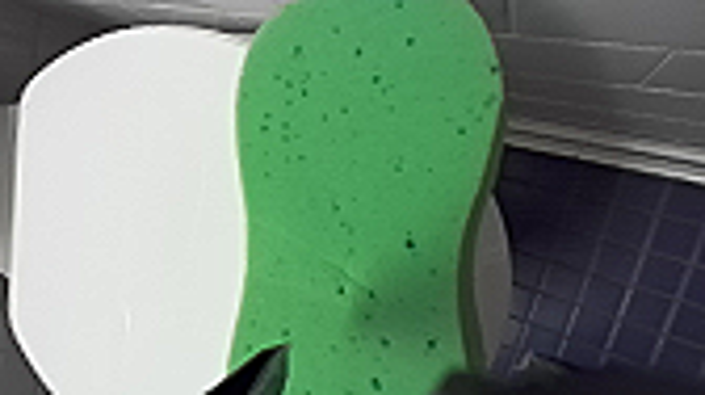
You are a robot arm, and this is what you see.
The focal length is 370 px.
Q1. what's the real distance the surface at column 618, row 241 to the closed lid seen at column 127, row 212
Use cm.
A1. 62.0 centimetres.

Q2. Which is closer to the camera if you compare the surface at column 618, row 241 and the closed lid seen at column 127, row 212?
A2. The closed lid seen at column 127, row 212.

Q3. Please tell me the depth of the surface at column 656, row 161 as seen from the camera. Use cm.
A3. 50.0 centimetres.

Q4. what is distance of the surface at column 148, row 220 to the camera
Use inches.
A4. 11.2 inches.

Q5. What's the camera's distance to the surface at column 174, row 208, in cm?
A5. 27.3 centimetres.

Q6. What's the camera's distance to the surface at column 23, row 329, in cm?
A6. 36.2 centimetres.

